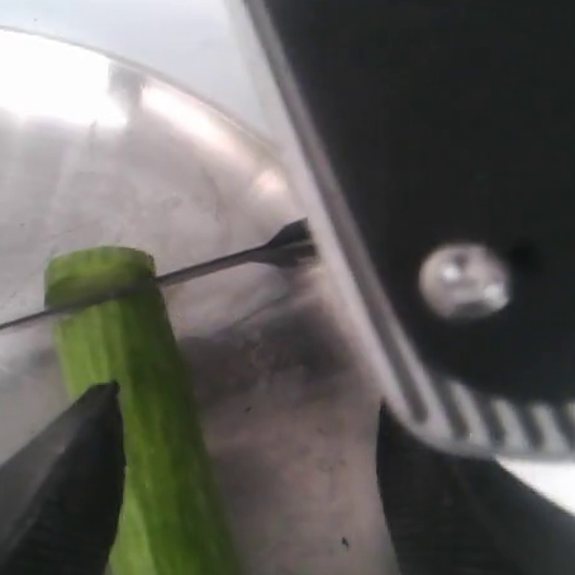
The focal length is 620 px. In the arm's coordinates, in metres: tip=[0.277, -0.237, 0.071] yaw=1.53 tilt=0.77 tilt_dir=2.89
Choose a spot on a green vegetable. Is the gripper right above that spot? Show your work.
Green vegetable: pixel (138, 405)
Spot straight below the gripper: (213, 453)
Offset right in the picture ≈ -0.022 m
Offset up in the picture ≈ 0.006 m
Picture right, in the arm's axes = (cos(yaw), sin(yaw)) = (cos(1.53), sin(1.53)) = (0.041, 0.999)
Picture up, in the arm's axes = (-sin(yaw), cos(yaw)) = (-0.999, 0.041)
Move = offset right × picture right + offset up × picture up = -0.022 × (0.041, 0.999) + 0.006 × (-0.999, 0.041) = (-0.007, -0.022) m
Target = tip + move = (0.277, -0.237) + (-0.007, -0.022) = (0.270, -0.259) m
Distance to move = √((-0.007)² + (-0.022)²) = 0.023 m
Lined up (within 0.02 m)? 0.023 ≥ 0.02, so no
